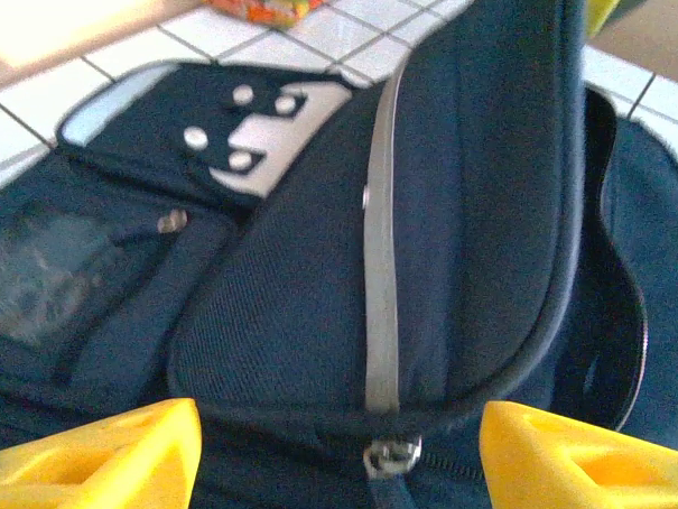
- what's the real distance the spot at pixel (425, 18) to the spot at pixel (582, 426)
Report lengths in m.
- Around 0.643 m, point to point.
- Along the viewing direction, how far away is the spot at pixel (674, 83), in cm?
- Somewhere near 57.0 cm.
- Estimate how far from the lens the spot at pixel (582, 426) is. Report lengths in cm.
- I'd say 7.9 cm.
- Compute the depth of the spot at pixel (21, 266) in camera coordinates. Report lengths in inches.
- About 9.2 in from the camera.
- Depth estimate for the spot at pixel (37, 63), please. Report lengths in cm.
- It's roughly 46.4 cm from the lens.
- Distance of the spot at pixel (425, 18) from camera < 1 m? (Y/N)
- Y.
